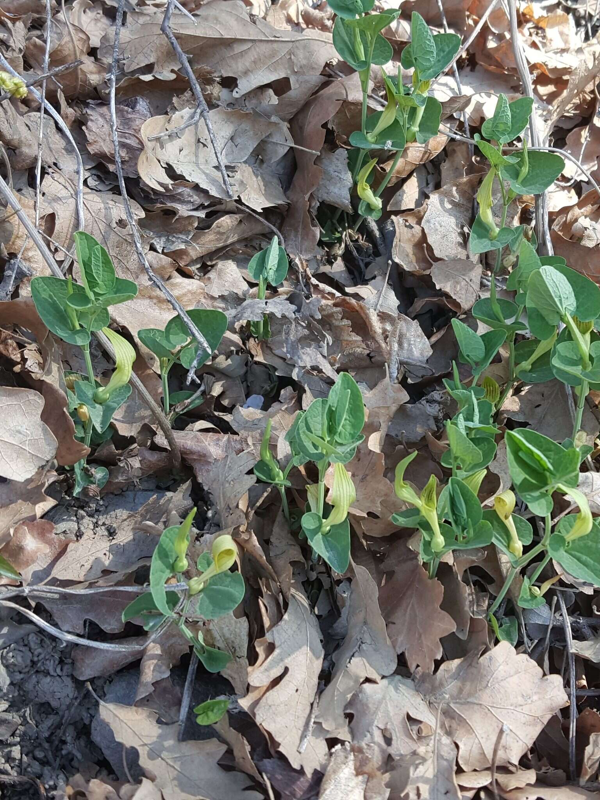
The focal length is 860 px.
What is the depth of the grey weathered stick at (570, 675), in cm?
50.9
